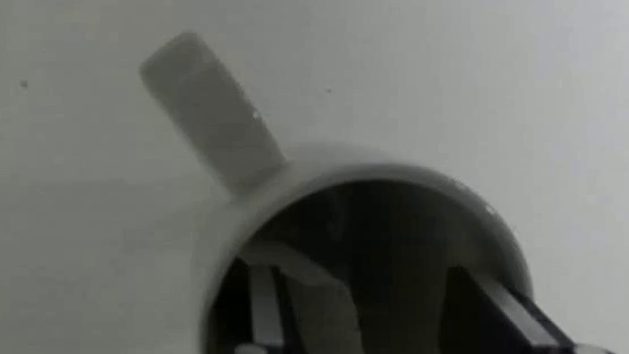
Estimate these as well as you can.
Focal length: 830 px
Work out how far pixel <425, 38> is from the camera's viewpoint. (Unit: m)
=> 0.262 m
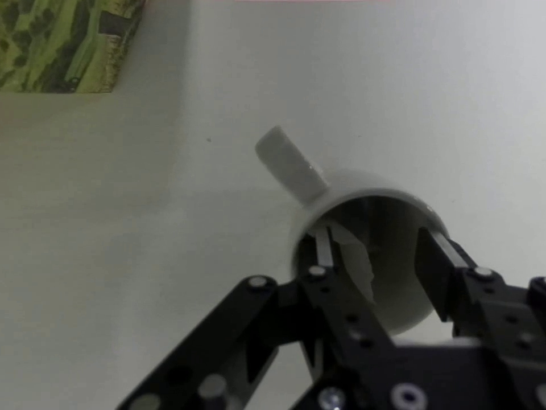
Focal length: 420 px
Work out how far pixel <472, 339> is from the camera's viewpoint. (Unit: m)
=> 0.108 m
